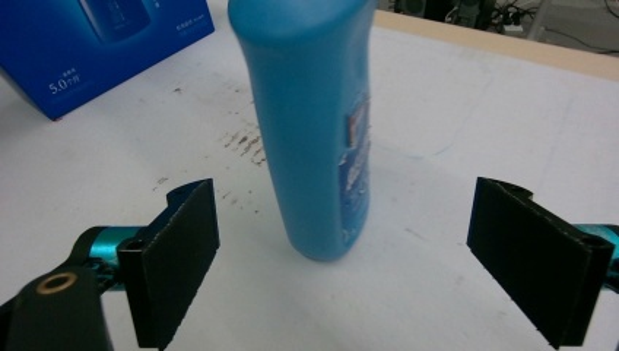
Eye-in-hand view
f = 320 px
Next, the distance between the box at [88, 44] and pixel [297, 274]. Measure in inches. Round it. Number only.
14
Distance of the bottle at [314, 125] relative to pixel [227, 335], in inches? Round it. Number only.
6
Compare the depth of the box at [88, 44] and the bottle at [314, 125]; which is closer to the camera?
bottle
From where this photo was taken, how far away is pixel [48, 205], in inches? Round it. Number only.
11
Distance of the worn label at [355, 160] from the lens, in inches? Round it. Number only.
7
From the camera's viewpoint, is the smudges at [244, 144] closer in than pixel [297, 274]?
No.
